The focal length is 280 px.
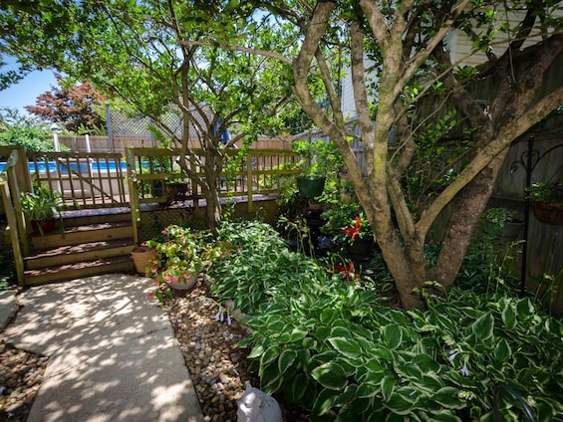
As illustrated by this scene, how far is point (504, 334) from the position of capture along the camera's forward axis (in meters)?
1.65

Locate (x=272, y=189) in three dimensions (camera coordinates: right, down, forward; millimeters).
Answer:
(-193, -450, 5862)

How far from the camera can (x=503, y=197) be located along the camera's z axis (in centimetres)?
267

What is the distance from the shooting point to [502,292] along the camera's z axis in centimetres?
224

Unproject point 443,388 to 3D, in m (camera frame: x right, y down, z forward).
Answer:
(0.76, 0.83, 1.31)

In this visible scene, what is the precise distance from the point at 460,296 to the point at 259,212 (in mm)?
3850

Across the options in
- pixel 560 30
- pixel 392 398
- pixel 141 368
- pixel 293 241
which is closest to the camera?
pixel 392 398

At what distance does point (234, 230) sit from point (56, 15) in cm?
299

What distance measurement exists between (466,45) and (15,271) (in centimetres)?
742

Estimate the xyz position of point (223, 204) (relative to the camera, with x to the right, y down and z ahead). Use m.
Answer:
(-1.09, -0.12, 5.22)

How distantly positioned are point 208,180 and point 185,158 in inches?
17.9

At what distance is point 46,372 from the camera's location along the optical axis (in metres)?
2.00

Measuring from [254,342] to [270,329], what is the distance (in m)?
0.48

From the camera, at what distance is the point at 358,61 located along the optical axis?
6.41ft

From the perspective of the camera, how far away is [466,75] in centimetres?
221

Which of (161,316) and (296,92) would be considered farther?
(161,316)

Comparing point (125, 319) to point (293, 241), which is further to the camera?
point (293, 241)

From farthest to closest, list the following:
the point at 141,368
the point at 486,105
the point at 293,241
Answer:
the point at 293,241 > the point at 486,105 > the point at 141,368

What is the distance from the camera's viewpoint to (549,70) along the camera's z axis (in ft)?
7.29

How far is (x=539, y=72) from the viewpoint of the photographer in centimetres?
183

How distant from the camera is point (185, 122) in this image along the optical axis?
12.0ft

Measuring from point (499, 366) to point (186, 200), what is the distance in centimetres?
486

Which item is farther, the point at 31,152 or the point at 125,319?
the point at 31,152
